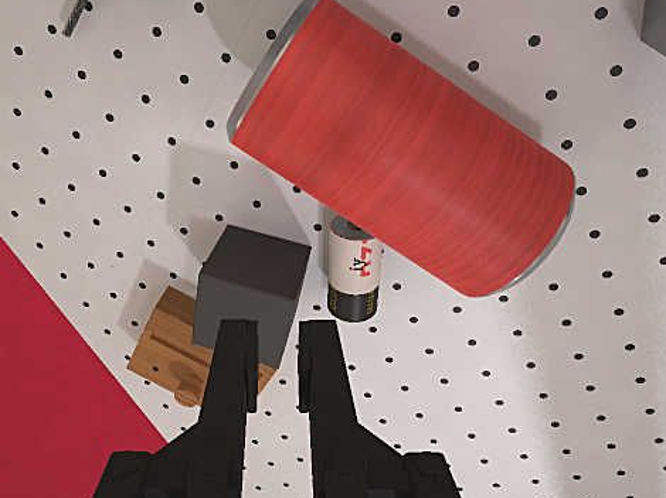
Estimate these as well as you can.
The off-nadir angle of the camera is 35 degrees.
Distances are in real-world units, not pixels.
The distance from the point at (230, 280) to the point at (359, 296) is 6 cm.
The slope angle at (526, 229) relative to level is 25 degrees.
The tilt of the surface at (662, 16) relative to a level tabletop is 90 degrees.
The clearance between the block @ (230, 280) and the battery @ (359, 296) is 1 cm.
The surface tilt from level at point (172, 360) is 1 degree.
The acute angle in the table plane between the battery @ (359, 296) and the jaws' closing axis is 88 degrees.
